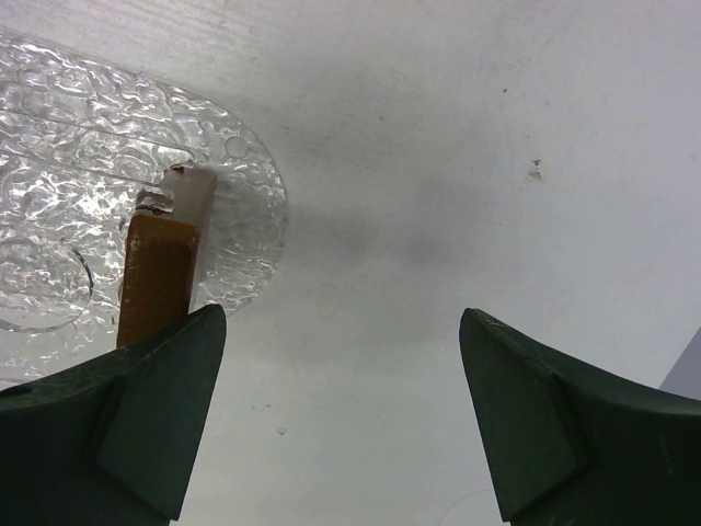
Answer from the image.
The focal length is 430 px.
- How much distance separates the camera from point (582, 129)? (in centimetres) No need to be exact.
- Roughly 22 cm.
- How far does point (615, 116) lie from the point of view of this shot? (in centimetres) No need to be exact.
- Roughly 22 cm.
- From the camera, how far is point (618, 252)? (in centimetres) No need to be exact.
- Roughly 26 cm.
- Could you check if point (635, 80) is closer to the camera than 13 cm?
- No.
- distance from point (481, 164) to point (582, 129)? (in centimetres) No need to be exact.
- Roughly 6 cm.
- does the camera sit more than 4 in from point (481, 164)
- Yes.
